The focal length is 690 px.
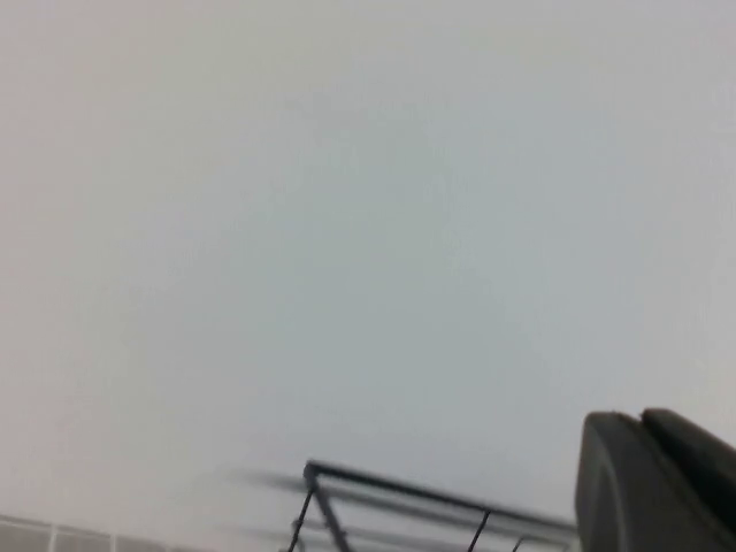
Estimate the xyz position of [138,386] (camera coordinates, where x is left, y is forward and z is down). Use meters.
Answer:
(0.175, 0.544, 0.079)

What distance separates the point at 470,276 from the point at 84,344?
0.297 meters

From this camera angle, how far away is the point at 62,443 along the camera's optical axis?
0.554 meters

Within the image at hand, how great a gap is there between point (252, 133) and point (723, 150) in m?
0.349

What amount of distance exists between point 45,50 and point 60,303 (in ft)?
0.585

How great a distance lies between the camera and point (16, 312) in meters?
0.500

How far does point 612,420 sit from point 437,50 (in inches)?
15.21

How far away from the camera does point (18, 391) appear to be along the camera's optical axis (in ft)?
1.737

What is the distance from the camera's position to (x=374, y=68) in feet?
1.479

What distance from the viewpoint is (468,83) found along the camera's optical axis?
466 mm

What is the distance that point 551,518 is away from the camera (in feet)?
2.223

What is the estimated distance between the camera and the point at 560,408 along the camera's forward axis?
62.0cm

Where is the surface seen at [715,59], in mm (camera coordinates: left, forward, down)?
(-245, 486, -157)

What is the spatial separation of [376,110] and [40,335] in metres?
0.293

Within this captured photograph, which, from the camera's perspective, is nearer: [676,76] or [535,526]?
[676,76]

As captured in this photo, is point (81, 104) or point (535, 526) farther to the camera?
point (535, 526)

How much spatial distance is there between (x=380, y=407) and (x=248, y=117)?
26.7 centimetres

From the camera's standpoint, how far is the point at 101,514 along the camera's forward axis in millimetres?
589

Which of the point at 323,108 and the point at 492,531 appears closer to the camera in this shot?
the point at 323,108

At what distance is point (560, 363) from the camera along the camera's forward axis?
596 mm

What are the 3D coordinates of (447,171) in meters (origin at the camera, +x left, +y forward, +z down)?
(-0.060, 0.494, -0.081)
